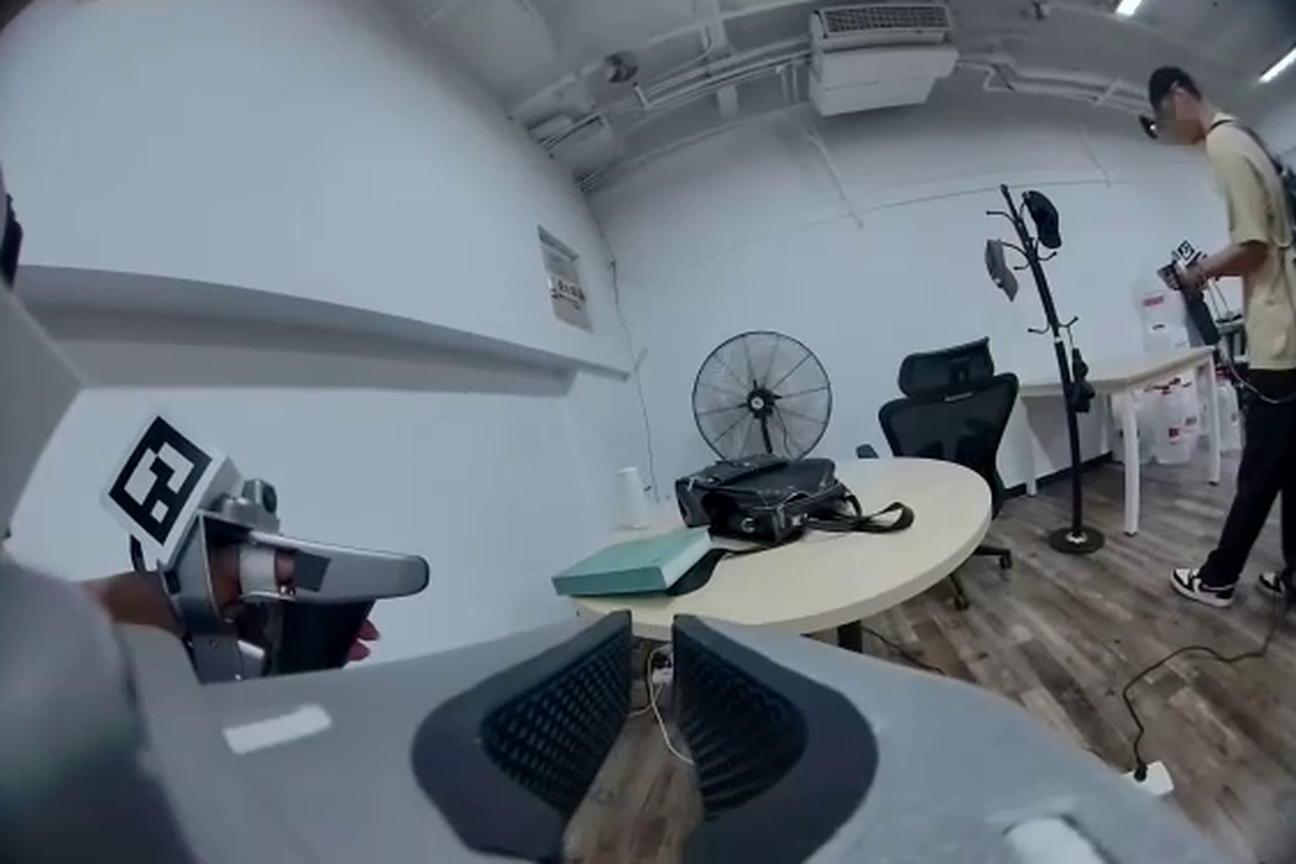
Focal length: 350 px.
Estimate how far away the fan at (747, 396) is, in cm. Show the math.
Real size ≈ 76.1 cm
Edge pixels: (692, 396), (829, 396)
Size in pixels = 829 - 692 = 137 px
Distance = focal length × real size / size in pixels = 350 × 76.1 / 137 = 194.4 cm
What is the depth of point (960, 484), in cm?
54.3
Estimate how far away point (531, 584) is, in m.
1.27
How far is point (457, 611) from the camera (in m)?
0.94
